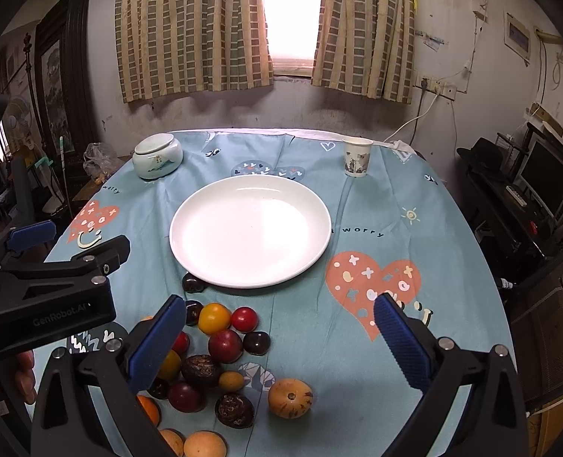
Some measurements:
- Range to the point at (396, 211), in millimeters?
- approximately 412 mm
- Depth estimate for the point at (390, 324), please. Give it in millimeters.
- approximately 90 mm
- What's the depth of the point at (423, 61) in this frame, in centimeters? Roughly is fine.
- approximately 73 cm
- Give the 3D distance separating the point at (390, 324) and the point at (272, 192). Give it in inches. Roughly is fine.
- approximately 15 in
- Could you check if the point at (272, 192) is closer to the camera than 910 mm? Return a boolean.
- true
